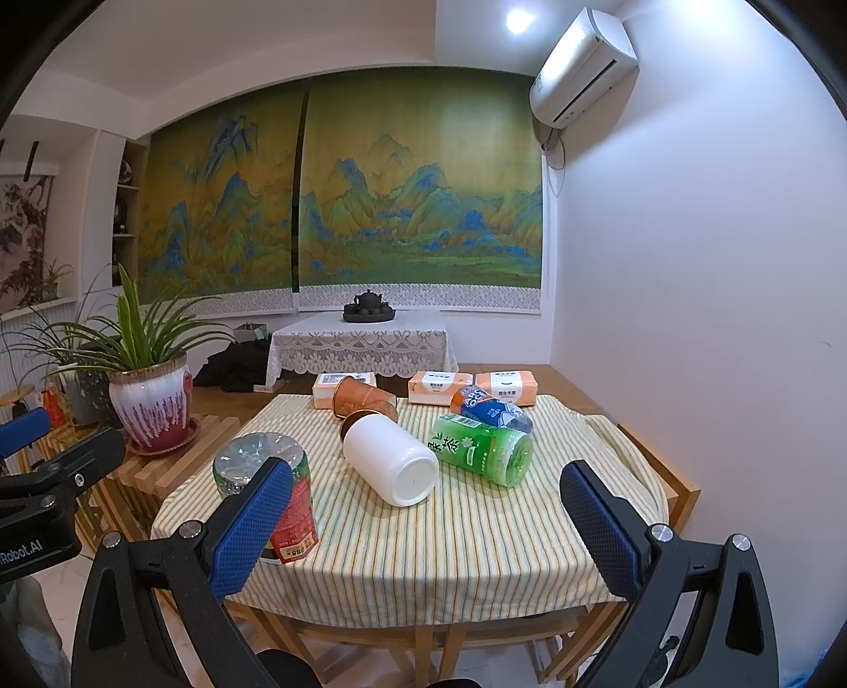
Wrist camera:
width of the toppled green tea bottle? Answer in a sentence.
A grasp on the toppled green tea bottle requires a jaw opening of about 5.9 centimetres.

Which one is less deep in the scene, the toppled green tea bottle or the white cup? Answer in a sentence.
Between the toppled green tea bottle and the white cup, the one that comes first in depth is the white cup.

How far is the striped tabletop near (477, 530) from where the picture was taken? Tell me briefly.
The scene depth at the striped tabletop is 29.7 centimetres.

